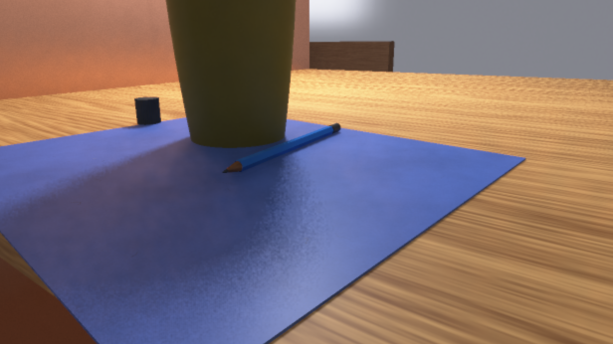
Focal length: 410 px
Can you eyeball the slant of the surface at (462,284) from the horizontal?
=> around 0 degrees
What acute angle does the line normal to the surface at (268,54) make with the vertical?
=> around 85 degrees
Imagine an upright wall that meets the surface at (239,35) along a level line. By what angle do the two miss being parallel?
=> around 5 degrees
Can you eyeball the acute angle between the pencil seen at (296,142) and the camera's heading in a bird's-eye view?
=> around 30 degrees
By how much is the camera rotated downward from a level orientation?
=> around 18 degrees
